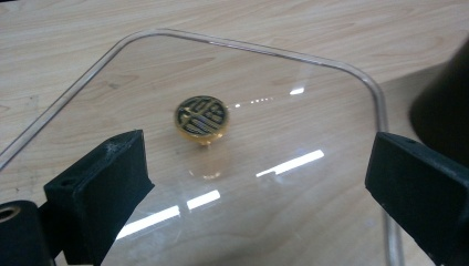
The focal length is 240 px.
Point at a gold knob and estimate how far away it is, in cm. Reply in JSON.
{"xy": [200, 114], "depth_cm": 14.4}
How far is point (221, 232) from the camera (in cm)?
13.7
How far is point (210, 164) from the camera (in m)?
0.163
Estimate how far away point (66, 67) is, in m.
0.222
